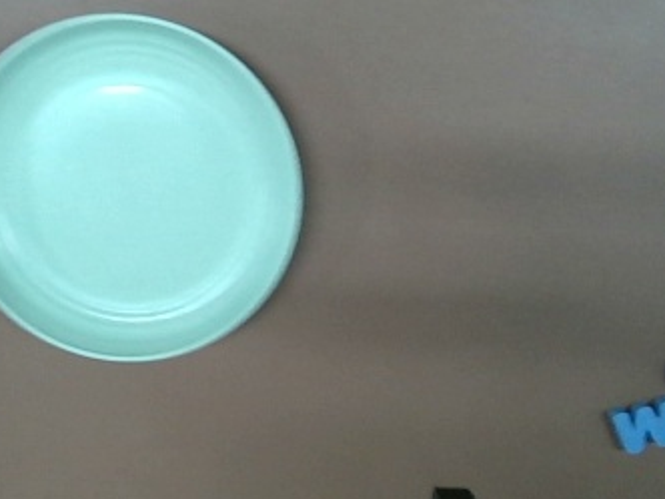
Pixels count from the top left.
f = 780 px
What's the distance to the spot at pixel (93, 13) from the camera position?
16.7 inches
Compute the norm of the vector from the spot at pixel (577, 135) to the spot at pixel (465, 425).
7.7 inches
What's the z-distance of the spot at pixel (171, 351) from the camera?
17.9 inches
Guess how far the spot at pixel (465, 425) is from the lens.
20.2 inches
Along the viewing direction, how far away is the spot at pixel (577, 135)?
18.5 inches
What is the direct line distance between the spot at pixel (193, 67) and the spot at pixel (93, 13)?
2.6 inches
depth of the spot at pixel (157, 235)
18.0 inches
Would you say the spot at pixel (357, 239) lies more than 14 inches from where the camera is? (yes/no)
Yes
